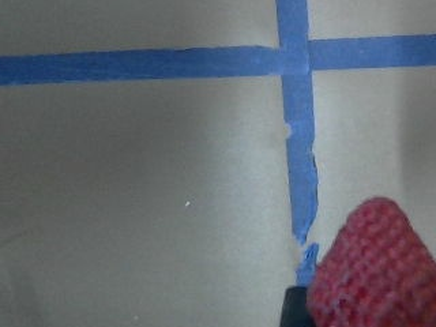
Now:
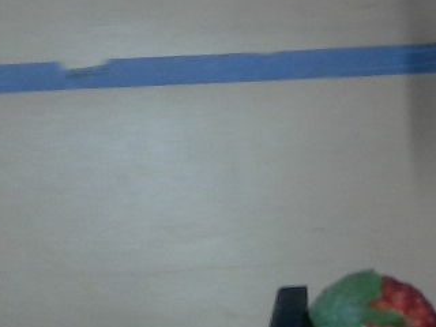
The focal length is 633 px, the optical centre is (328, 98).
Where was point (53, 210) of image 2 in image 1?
[435, 199]
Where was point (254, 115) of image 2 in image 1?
out of view
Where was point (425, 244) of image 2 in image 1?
out of view
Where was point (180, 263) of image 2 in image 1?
out of view
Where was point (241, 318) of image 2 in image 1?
out of view
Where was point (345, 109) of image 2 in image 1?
out of view
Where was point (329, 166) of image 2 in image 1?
out of view
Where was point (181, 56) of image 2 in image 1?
out of view
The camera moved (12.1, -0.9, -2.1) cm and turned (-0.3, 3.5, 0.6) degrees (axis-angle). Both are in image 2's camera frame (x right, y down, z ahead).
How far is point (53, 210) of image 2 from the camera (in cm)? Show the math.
Same point in image 1: (435, 199)
Lens distortion: small
With the camera's turn undone = (435, 199) rotated by (0.3, -3.5, -0.6) degrees = (397, 194)
Parallax in x = 397 - 53 = 344 px
Pixels from centre = 397 - 328 = 69 px
Depth = (focal length * move right - pixels from centre * move ahead) / parallax = (633 * 12.1 - 69 * (-2.1)) / 344 = (7659.3 - (-144.9)) / 344 = 7804.2 / 344 = 22.7 cm
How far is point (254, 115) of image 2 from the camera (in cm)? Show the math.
Same point in image 1: out of view, so can't triangulate
Estimated depth ≈ 21.6 cm
